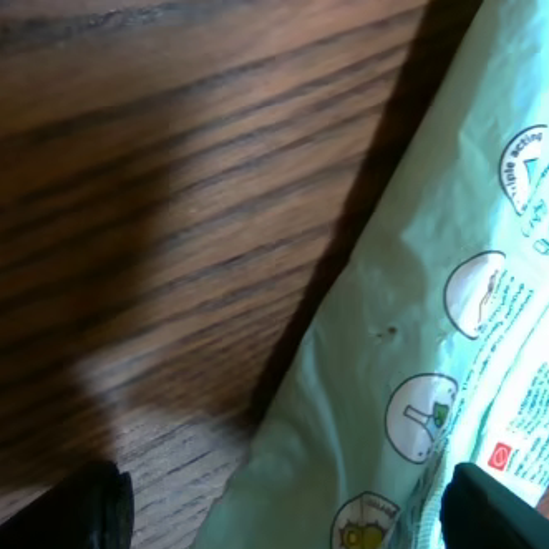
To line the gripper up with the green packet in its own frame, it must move 47 mm up.
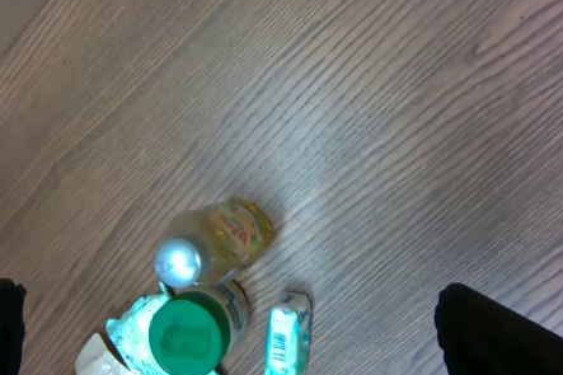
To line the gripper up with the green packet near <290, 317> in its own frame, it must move 197 mm down.
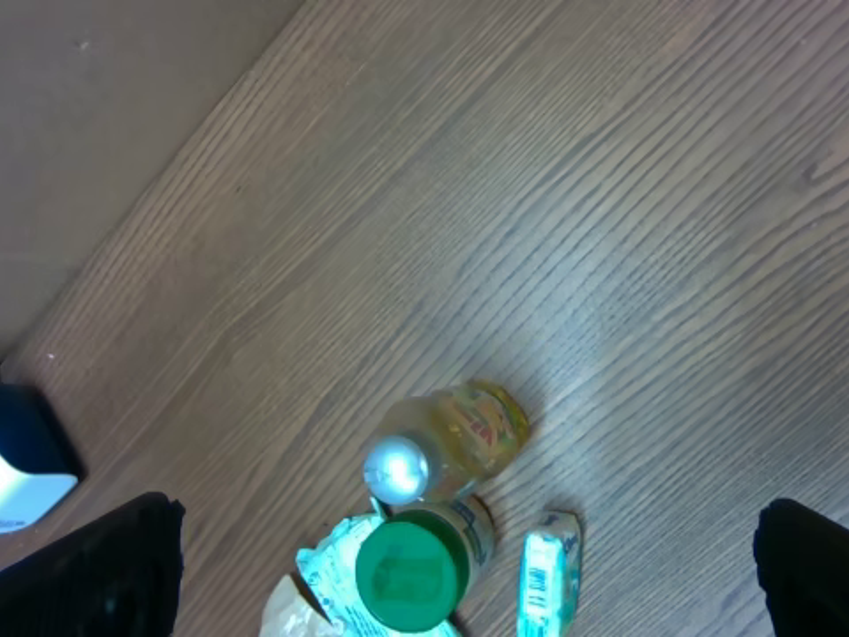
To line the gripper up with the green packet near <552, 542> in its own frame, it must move 195 mm down.
